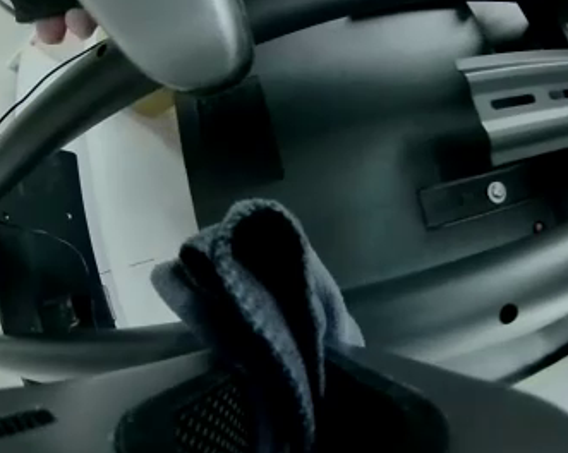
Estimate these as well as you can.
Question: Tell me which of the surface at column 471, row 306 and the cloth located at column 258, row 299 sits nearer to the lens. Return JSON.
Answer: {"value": "cloth located at column 258, row 299"}

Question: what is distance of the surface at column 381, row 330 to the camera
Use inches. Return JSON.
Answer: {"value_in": 4.4}

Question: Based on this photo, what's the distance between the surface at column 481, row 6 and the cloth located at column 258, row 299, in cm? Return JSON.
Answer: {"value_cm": 33.3}

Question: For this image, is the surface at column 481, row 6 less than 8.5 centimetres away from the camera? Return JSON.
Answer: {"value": false}

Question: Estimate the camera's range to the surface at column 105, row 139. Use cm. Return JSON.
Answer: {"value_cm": 59.2}

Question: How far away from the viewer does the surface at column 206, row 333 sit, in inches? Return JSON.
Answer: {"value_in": 3.2}

